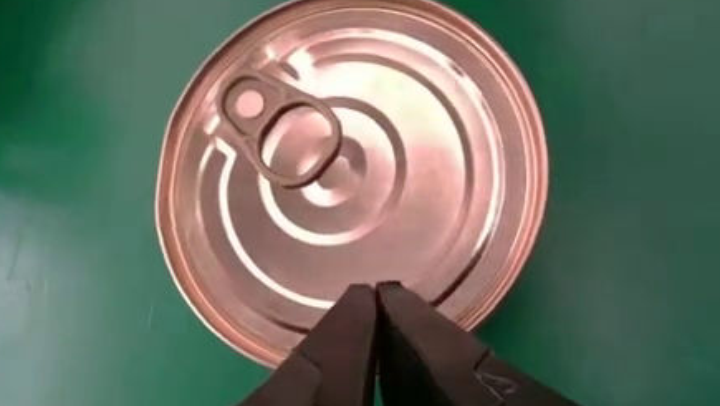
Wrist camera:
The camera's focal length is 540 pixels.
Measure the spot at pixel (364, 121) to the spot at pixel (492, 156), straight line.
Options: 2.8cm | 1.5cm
2.8cm
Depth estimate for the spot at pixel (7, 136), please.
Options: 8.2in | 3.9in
8.2in
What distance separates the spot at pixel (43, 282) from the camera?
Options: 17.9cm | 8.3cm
17.9cm
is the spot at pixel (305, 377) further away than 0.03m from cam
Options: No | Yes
Yes
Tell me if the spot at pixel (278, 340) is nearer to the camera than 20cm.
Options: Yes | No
Yes
